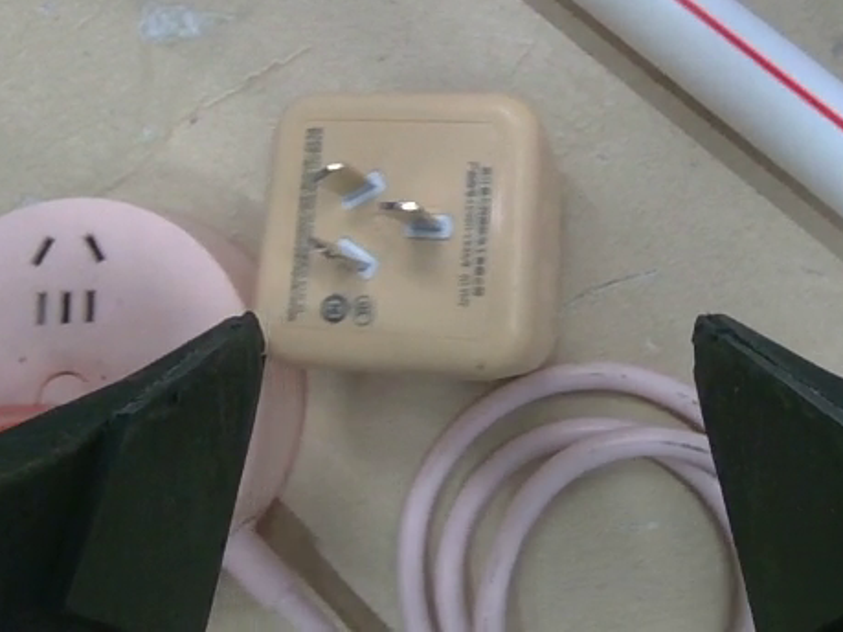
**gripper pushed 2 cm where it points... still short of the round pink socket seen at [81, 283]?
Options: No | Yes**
Yes

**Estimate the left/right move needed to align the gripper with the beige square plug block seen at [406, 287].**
left by 1.4 cm

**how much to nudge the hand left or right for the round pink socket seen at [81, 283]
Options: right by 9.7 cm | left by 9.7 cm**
left by 9.7 cm

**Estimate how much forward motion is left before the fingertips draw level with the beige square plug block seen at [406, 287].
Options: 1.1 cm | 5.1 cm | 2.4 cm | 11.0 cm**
1.1 cm

